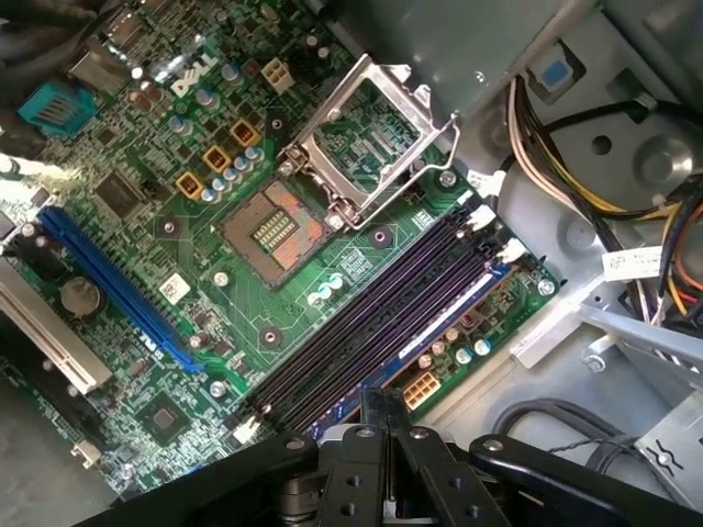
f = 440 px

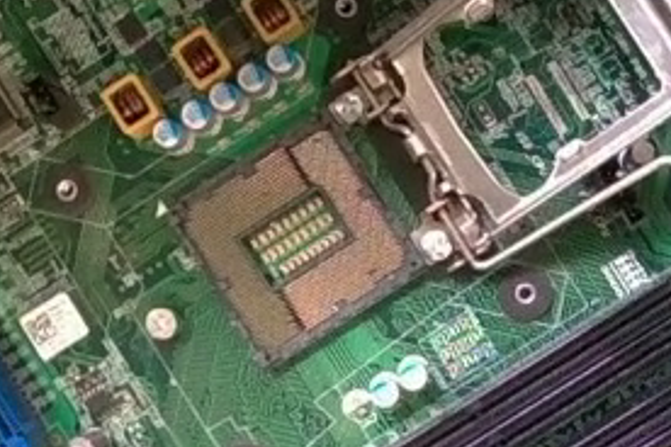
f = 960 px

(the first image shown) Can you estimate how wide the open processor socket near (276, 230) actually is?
About 4.0 cm
